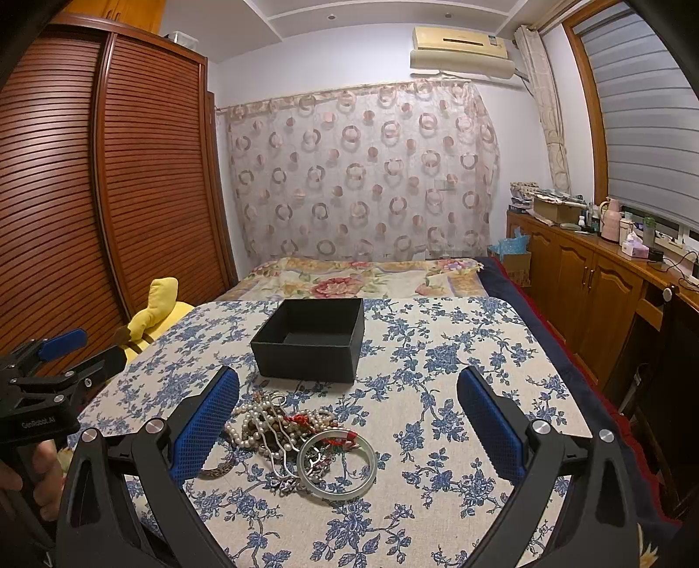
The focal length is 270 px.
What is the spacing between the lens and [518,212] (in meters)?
1.802

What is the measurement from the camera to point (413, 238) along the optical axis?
219.3 centimetres

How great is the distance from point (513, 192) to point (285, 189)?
197.2 centimetres

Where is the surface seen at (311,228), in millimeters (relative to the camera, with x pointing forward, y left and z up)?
(2259, 314, 573)

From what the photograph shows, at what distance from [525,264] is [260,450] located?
1.989 m

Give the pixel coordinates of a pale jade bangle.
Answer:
[337,465]

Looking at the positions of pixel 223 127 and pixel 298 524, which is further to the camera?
pixel 223 127

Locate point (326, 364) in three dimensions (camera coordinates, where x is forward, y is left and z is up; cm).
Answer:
(31.0, 2.5, -8.2)

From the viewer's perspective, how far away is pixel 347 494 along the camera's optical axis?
0.180 metres

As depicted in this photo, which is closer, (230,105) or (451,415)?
(451,415)

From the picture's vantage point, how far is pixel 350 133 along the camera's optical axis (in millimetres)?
1903

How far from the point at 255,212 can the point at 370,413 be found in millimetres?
2324

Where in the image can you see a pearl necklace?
(258,420)

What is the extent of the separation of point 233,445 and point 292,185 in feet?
7.236

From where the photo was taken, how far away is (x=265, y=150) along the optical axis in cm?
200.7

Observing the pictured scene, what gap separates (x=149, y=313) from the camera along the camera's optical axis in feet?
2.011

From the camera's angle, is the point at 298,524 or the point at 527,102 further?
the point at 527,102

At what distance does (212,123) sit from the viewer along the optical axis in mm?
1749

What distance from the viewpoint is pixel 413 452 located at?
0.219 metres
